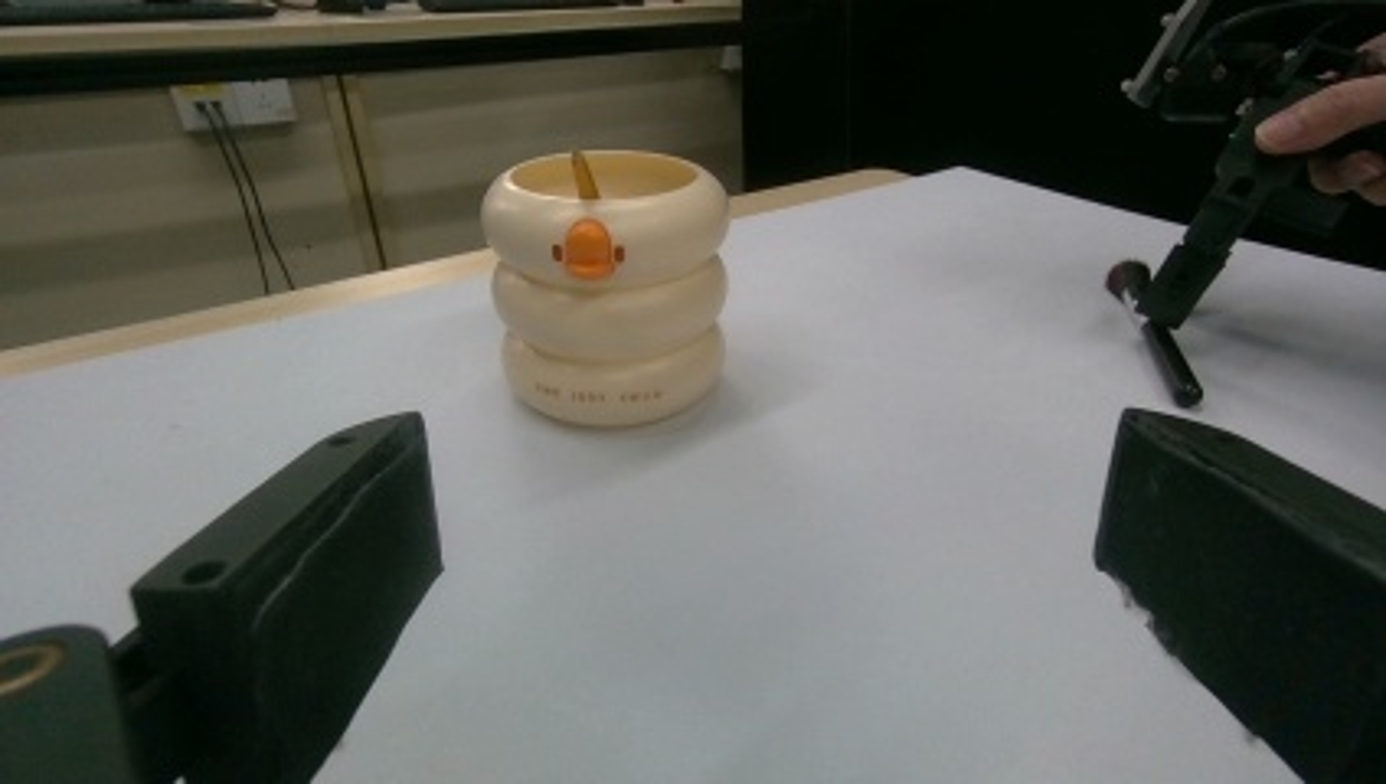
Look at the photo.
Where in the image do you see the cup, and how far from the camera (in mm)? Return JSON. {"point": [609, 292], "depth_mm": 272}
